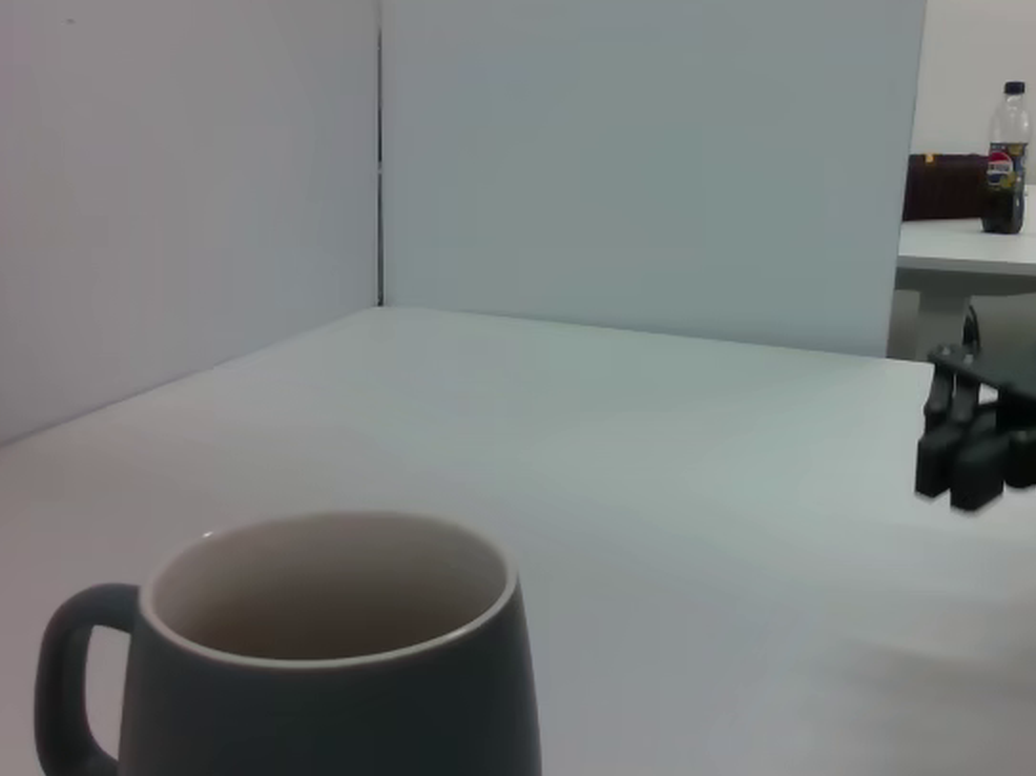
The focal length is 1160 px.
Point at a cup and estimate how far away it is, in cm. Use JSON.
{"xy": [386, 691], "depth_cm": 22.0}
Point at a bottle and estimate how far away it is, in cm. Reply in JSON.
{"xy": [1010, 121], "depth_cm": 183.0}
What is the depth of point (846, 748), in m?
0.348
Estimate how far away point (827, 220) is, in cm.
79.7
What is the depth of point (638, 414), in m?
0.666
